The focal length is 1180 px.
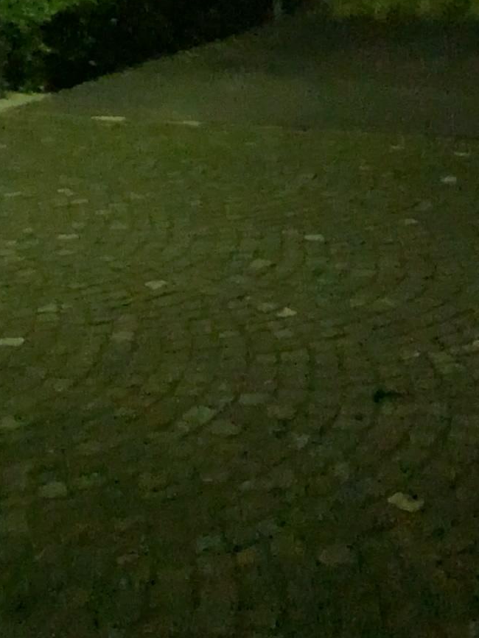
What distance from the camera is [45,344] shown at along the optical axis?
408 centimetres

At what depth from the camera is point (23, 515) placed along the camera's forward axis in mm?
3002

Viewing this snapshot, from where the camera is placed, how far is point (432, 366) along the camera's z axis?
385cm

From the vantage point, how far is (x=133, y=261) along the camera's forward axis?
16.2 feet

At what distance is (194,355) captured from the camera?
13.0 ft

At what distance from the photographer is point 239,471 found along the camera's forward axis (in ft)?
10.5

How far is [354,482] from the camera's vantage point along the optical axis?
314 centimetres

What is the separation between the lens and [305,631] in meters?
2.55
